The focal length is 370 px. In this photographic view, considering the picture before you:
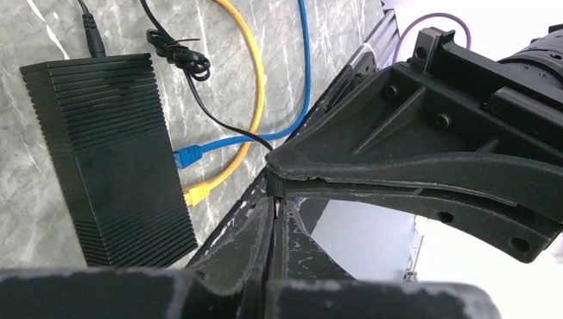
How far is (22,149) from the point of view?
207 millimetres

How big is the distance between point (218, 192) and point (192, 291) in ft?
0.979

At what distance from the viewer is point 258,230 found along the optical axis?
0.347ft

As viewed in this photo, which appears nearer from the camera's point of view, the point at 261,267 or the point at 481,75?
the point at 261,267

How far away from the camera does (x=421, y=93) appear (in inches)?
6.59

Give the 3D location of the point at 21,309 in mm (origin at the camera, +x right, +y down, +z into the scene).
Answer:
(-23, 13, 33)

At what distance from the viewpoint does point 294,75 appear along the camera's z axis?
1.440 feet

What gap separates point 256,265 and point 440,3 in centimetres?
76.8

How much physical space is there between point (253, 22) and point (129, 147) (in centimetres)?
20.5

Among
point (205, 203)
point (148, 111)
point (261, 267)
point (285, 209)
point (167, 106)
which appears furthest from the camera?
point (205, 203)

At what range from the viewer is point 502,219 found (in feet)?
0.501

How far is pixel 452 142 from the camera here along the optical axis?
16.1 centimetres

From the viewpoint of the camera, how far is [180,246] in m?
0.263

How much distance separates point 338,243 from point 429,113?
1.266 ft

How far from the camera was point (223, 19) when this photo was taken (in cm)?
33.9

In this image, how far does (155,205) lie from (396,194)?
15.8 cm

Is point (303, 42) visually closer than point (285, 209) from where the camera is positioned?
No

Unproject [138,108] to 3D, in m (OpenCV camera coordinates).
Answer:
(-0.089, -0.032, 0.235)

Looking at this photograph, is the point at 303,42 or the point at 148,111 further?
the point at 303,42

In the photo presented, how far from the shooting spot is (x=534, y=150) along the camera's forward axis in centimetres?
14.0

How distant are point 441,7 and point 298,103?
1.476 feet

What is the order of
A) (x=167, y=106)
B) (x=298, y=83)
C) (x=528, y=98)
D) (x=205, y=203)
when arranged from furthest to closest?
(x=298, y=83), (x=205, y=203), (x=167, y=106), (x=528, y=98)

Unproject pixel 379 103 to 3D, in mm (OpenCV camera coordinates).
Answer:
(48, -27, 181)
